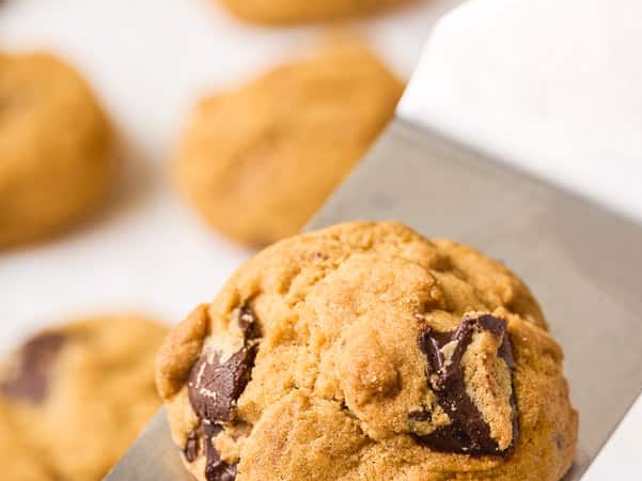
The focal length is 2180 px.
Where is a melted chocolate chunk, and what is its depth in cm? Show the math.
Position in the image: (456, 391)
Edge pixels: (463, 320), (467, 453)
Apparent size = √((467 - 463)² + (453 - 320)²) = 133 px
Real size ≈ 1.9 cm
Depth = focal length · real size / apparent size = 2180 · 1.9 / 133 = 31.1 cm
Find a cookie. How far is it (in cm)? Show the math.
Position in the image: (369, 393)
Edge pixels: (156, 376), (572, 407)
Apparent size = √((572 - 156)² + (407 - 376)²) = 417 px
Real size ≈ 6.0 cm
Depth = focal length · real size / apparent size = 2180 · 6.0 / 417 = 31.4 cm
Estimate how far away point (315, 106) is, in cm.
49.2
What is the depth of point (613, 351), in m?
0.335
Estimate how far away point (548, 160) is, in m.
0.349
